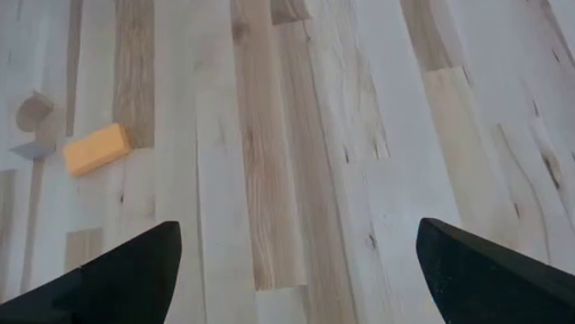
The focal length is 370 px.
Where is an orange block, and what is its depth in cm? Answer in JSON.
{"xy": [92, 152], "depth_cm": 35.6}
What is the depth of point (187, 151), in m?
0.358
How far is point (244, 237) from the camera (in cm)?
32.3
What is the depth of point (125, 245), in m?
0.087
